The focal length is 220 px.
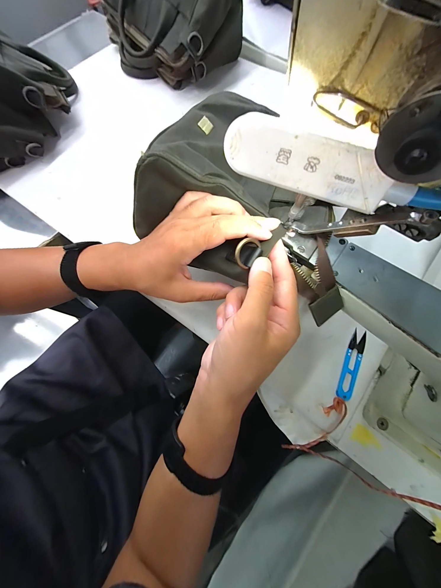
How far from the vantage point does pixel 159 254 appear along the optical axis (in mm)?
214

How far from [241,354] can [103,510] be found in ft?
1.224

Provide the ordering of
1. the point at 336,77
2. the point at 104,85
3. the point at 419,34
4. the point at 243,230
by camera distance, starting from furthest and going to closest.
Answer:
the point at 104,85, the point at 243,230, the point at 336,77, the point at 419,34

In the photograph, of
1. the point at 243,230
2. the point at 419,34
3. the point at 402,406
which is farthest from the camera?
the point at 402,406

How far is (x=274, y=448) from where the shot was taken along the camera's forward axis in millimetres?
366

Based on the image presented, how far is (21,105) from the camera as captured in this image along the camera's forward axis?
37.6 centimetres

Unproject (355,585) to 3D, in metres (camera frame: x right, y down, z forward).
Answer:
(0.248, 0.535, 0.396)

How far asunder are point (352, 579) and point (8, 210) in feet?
3.107

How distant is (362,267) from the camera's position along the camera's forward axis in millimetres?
208

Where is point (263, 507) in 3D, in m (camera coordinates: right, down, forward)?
(0.123, 0.616, 0.622)

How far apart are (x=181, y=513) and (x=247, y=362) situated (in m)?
0.174

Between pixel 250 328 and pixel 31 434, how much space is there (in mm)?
378

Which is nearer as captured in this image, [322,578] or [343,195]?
[343,195]

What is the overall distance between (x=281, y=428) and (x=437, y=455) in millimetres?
200

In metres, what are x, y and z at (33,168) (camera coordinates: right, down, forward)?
(-0.353, -0.237, 0.409)

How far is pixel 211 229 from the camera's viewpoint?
0.192m

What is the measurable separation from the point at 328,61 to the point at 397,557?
0.706m

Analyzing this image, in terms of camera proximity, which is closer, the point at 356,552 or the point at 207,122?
the point at 207,122

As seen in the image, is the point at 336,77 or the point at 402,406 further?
the point at 402,406

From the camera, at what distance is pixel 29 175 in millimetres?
407

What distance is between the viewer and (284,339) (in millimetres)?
184

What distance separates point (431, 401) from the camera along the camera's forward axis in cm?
23.4

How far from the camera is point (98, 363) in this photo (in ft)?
1.379
